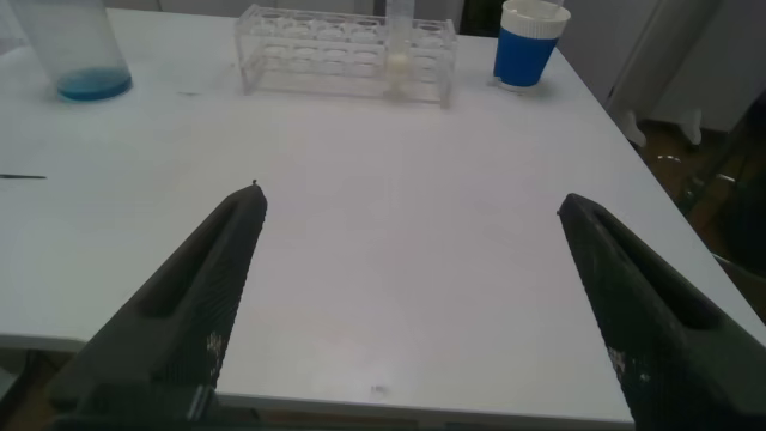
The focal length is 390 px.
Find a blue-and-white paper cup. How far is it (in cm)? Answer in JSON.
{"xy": [533, 24], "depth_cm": 43.0}
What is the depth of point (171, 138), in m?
0.378
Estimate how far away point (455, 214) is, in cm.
32.2
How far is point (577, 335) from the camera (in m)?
0.249
